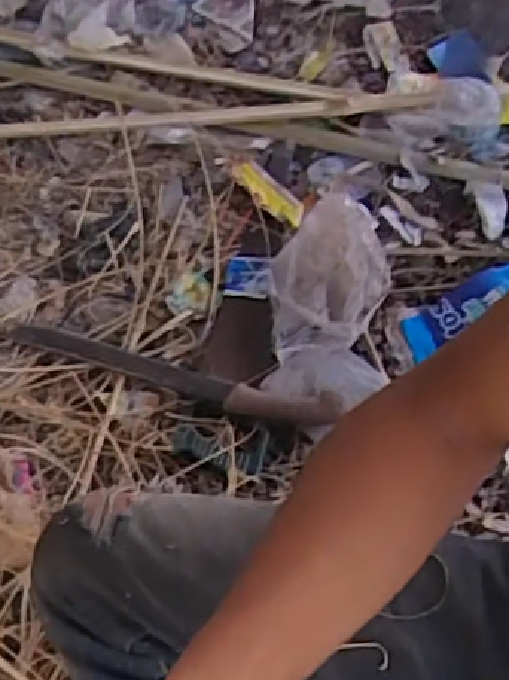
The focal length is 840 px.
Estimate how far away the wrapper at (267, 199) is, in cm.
110.1
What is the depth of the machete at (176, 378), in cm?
95.7
